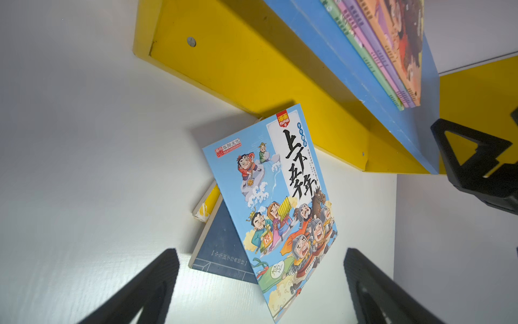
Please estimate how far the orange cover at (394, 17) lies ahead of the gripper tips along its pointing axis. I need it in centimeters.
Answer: 11.8 centimeters
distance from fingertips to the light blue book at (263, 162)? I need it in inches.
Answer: 5.5 inches
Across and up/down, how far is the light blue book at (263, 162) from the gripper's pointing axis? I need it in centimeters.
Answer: right by 0.4 centimeters / down by 2.2 centimeters
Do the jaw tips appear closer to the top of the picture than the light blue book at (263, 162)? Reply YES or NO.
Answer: NO
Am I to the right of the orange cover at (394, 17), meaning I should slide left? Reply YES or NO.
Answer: NO
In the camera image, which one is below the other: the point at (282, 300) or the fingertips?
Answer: the point at (282, 300)
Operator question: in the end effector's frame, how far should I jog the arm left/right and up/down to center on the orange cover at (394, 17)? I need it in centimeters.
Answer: right by 11.1 centimeters / up by 11.6 centimeters
